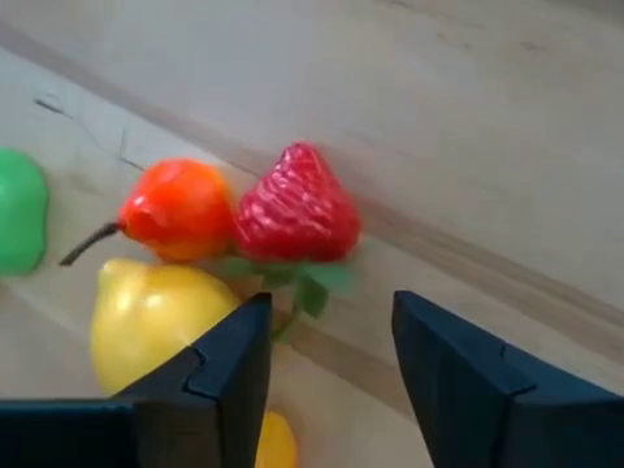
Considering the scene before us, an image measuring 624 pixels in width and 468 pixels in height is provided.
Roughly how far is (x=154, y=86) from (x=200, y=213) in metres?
0.055

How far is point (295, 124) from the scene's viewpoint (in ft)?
0.413

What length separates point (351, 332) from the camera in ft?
0.420

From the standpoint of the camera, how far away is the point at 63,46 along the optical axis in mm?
149

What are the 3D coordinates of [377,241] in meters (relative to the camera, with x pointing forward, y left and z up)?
(0.123, -0.019, -0.002)

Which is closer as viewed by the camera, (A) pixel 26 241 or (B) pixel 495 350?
(B) pixel 495 350

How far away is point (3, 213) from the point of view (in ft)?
0.486

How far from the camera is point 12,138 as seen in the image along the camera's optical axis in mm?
161

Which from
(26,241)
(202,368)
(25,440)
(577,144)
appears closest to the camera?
(25,440)

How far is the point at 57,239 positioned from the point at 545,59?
171 millimetres

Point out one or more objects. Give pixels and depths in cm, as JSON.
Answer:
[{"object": "red strawberry", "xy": [298, 209], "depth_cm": 10.3}, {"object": "orange-red fruit", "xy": [177, 209], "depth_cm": 11.3}, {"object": "yellow fruit", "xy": [155, 319], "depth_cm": 10.8}]

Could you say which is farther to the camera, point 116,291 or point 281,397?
point 281,397

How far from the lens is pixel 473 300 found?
11.7cm

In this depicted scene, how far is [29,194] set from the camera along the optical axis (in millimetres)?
151

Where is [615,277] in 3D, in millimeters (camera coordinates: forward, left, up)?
(106, -75, -11)

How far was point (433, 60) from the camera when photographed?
11.3 centimetres

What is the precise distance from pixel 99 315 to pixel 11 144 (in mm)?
93
